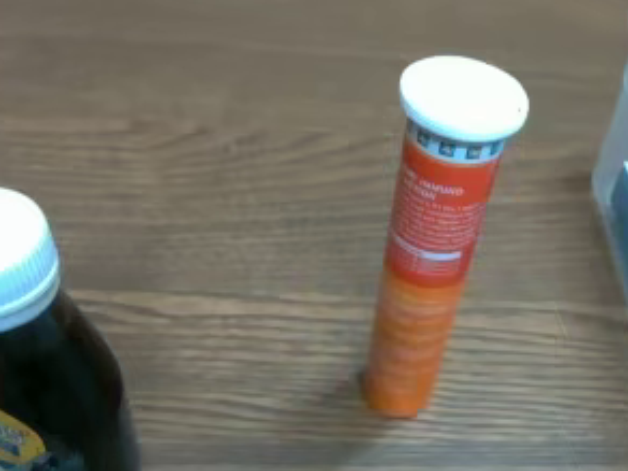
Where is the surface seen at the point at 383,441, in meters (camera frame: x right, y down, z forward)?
(0.026, 0.076, 0.256)

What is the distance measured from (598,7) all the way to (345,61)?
244 millimetres

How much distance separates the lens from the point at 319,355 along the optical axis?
285mm

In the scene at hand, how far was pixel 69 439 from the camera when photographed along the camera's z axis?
197mm

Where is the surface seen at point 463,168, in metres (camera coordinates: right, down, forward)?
(0.039, -0.017, 0.179)

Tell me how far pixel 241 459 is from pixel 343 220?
0.437ft

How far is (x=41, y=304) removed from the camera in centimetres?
17.4

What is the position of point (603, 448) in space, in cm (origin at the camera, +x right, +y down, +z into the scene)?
(11.1, 8.2, 25.5)

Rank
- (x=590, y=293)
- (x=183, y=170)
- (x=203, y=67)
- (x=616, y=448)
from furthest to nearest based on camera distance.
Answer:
(x=203, y=67), (x=183, y=170), (x=590, y=293), (x=616, y=448)

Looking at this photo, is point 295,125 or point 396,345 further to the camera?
point 295,125

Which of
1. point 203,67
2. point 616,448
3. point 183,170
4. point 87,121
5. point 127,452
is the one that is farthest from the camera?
point 203,67

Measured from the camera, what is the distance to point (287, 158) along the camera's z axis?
1.241ft

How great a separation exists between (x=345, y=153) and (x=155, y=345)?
152 millimetres

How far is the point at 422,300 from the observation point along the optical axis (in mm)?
217

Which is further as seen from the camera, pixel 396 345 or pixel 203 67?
pixel 203 67

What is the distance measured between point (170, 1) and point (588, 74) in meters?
0.291

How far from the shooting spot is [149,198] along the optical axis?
35.0 centimetres

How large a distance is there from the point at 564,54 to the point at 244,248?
0.965ft

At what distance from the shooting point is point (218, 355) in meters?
0.283

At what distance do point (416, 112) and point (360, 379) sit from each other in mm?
134

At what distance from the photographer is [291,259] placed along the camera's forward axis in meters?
0.323

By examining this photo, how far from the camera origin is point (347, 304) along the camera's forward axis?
304mm

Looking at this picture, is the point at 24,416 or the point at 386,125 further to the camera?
the point at 386,125
